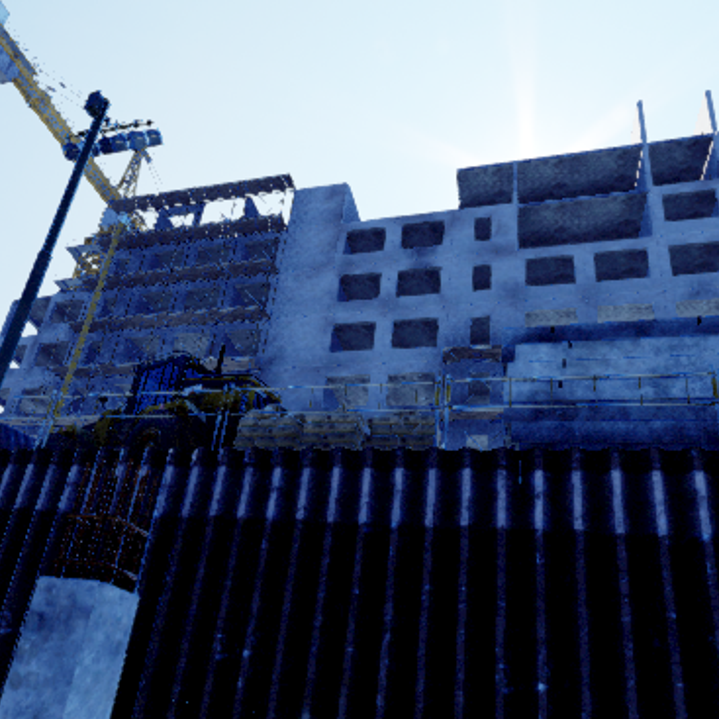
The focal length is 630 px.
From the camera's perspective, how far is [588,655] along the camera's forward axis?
24.9ft

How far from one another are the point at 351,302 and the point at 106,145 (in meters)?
24.1

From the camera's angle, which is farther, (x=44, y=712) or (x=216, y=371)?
(x=216, y=371)

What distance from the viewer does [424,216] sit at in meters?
45.1

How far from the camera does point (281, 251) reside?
4669 cm

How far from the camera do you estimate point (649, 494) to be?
8.56 m

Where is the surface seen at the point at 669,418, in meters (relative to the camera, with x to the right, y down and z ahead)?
(4.62, 0.94, 9.76)

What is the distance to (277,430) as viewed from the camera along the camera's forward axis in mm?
11696

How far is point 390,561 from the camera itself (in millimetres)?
8774

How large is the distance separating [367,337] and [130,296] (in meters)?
19.0

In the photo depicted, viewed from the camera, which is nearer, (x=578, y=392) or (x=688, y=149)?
(x=578, y=392)

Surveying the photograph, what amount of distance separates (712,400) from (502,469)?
3374 mm

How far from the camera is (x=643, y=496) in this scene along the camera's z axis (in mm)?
8615

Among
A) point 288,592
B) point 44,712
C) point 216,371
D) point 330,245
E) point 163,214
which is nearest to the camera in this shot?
point 44,712

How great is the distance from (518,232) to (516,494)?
38980 mm

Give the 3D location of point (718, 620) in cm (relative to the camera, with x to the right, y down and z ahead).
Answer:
(428, 315, 753)

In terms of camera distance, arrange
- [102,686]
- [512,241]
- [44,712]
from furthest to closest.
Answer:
[512,241]
[102,686]
[44,712]

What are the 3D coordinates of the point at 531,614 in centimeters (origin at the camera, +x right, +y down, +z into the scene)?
(224, 335, 804)

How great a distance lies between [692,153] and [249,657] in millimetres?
45767

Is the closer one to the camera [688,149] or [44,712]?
[44,712]

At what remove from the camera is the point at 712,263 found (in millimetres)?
40811

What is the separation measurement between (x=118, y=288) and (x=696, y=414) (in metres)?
43.6

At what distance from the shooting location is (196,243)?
162 ft
